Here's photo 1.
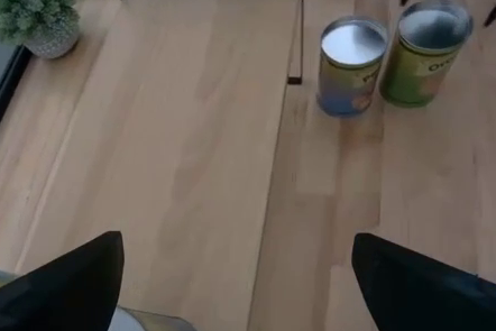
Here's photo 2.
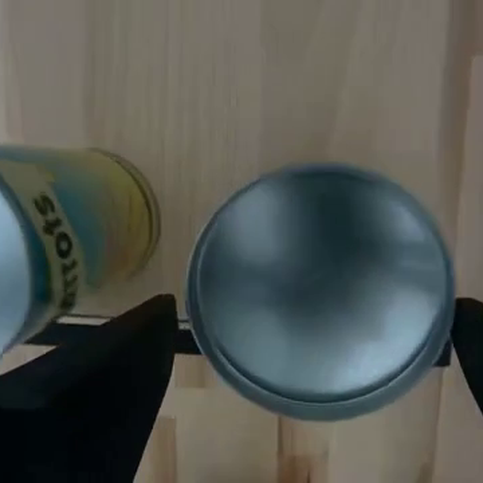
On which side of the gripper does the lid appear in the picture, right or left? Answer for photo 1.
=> right
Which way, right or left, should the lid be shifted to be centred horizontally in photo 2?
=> left
